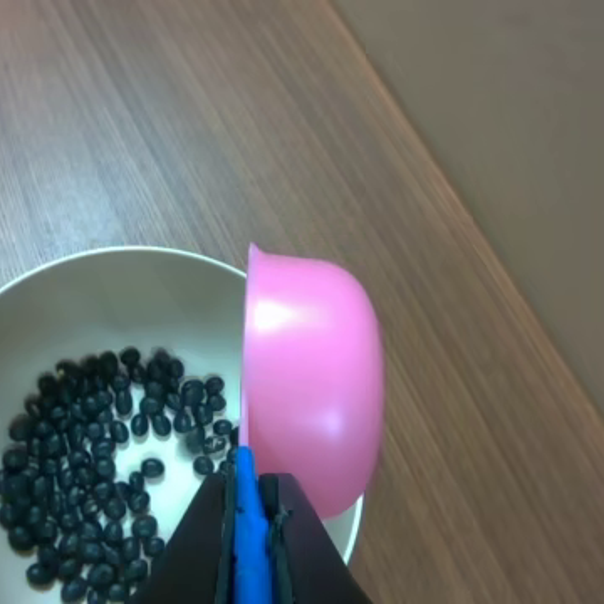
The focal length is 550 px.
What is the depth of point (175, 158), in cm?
39.5
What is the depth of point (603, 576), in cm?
33.1
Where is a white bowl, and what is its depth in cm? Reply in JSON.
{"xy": [114, 299], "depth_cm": 25.2}
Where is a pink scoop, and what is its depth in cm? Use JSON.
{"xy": [312, 336], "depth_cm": 13.2}
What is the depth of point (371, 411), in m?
0.131
